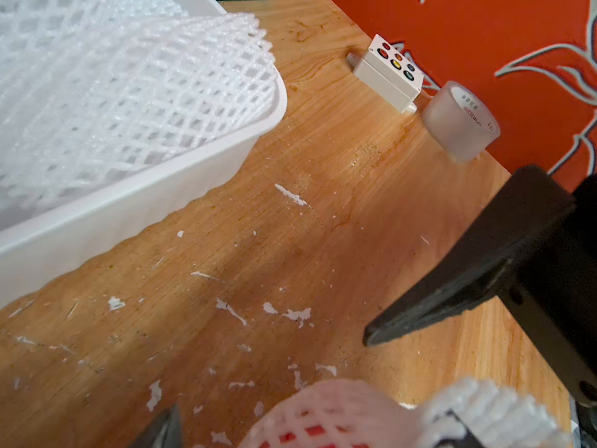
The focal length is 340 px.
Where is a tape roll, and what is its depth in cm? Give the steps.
Location: (460, 120)
Endpoints: (434, 98), (486, 146)
Size in pixels = sqrt((486 - 434)^2 + (146 - 98)^2) = 71 px
True size: about 9.0 cm
Depth = focal length * true size / size in pixels = 340 * 9.0 / 71 = 43.1 cm
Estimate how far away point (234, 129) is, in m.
0.170
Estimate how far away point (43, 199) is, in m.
0.123
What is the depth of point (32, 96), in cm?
12.4
